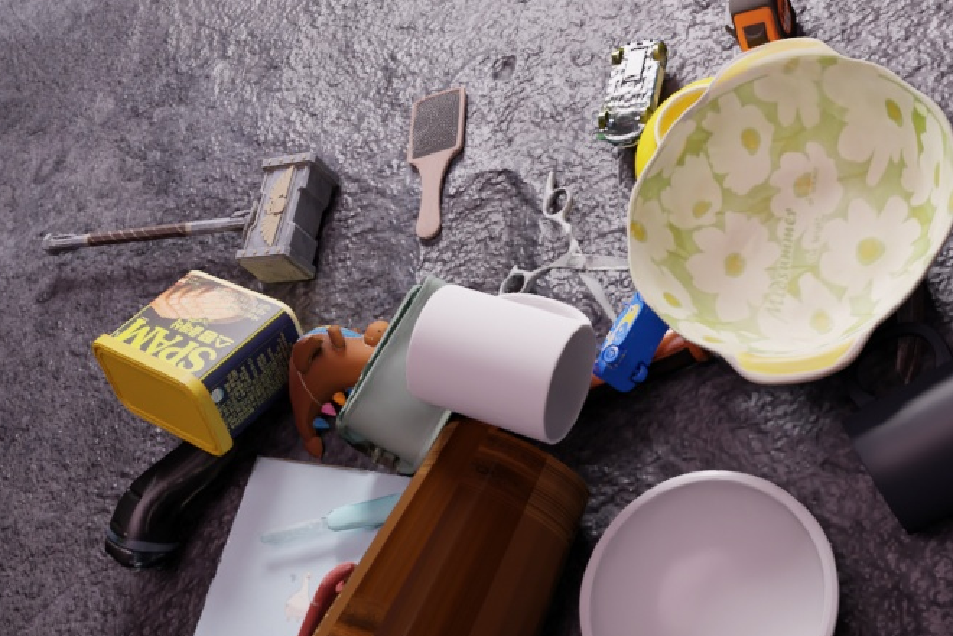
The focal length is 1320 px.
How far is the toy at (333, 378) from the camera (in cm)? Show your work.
Opposite edges: (381, 320), (312, 457)
Real span across the view ≈ 11.3 cm
Apparent span = √((381 - 312)² + (457 - 320)²) = 153 px
Distance = focal length × real span / apparent span = 1320 × 11.3 / 153 = 97.5 cm
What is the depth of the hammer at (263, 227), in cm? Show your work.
Opposite edges: (43, 238), (320, 236)
Real span across the view ≈ 24.0 cm
Apparent span = √((320 - 43)² + (238 - 236)²) = 277 px
Distance = focal length × real span / apparent span = 1320 × 24.0 / 277 = 114.4 cm
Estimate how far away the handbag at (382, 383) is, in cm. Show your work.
Opposite edges: (447, 284), (356, 448)
Real span across the view ≈ 12.7 cm
Apparent span = √((447 - 356)² + (448 - 284)²) = 188 px
Distance = focal length × real span / apparent span = 1320 × 12.7 / 188 = 89.2 cm
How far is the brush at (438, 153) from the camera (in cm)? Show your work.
Opposite edges: (441, 91), (426, 241)
Real span across the view ≈ 11.8 cm
Apparent span = √((441 - 426)² + (241 - 91)²) = 151 px
Distance = focal length × real span / apparent span = 1320 × 11.8 / 151 = 103.2 cm
